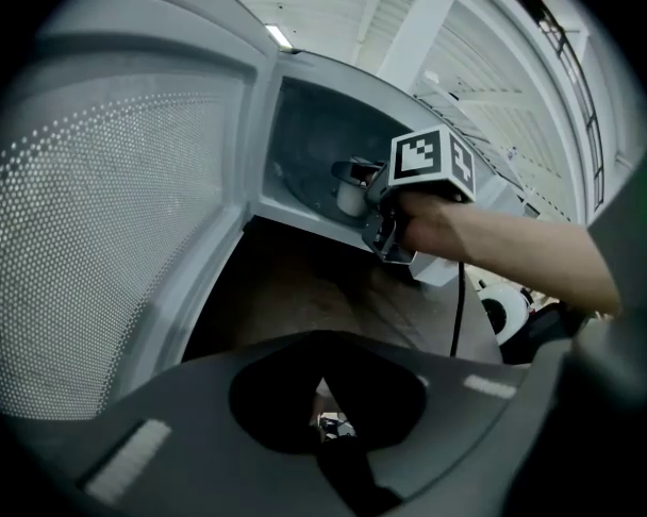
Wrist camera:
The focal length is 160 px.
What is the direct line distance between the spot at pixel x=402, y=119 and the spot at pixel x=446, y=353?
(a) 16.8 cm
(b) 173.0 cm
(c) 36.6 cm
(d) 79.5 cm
(c)
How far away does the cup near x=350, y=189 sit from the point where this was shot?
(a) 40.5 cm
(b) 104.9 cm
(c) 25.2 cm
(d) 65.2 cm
(c)
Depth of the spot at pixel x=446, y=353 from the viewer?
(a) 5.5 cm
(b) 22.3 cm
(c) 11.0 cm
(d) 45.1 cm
(b)
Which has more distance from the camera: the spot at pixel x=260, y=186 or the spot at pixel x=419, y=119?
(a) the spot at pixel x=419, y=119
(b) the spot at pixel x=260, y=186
(b)
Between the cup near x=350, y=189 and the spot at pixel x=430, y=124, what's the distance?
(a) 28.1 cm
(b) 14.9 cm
(b)
